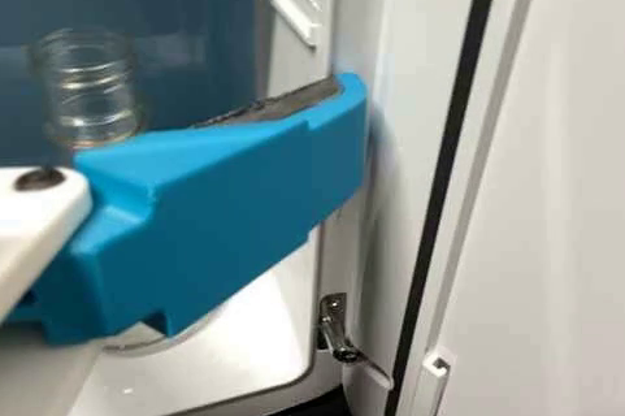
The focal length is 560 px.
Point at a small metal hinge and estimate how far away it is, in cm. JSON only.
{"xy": [334, 304], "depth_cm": 23.6}
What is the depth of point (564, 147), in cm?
14.0
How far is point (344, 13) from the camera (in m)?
0.164
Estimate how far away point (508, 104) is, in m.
0.146
